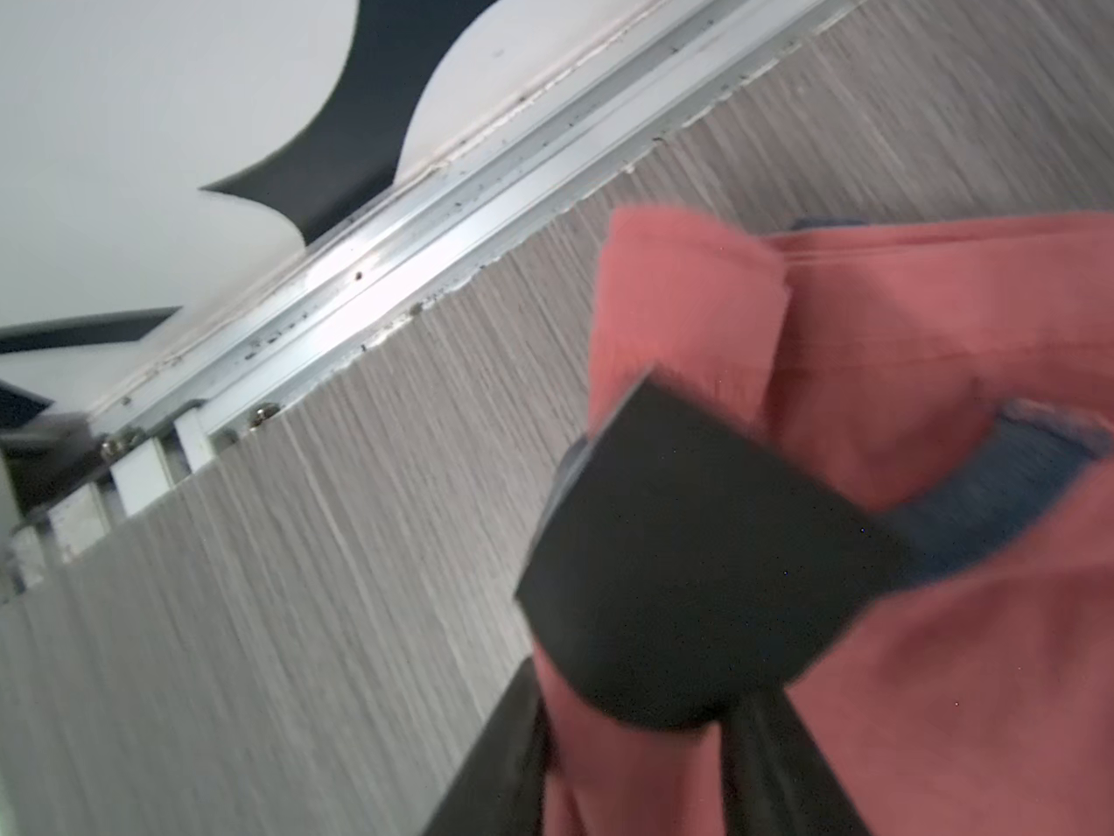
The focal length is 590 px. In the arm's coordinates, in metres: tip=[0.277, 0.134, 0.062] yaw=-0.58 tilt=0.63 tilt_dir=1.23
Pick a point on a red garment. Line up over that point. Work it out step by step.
Red garment: at (1056, 713)
Going straight down, the gripper lands at: (656, 616)
Gap right in the image ~ 0.086 m
Gap up in the image ~ -0.016 m
Image right, in the arm's axes = (cos(yaw), sin(yaw)) = (cos(-0.58), sin(-0.58)) = (0.836, -0.548)
Image up, in the arm's axes = (-sin(yaw), cos(yaw)) = (0.548, 0.836)
Move = gap right * image right + gap up * image up = 0.086 * (0.836, -0.548) + (-0.016) * (0.548, 0.836) = (0.063, -0.061) m
New position = tip + move = (0.277, 0.134) + (0.063, -0.061) = (0.340, 0.073) m
Length of the move = sqrt(0.063**2 + (-0.061)**2) = 0.088 m
Lined up already (within 0.02 m)? 0.088 >= 0.02, so no
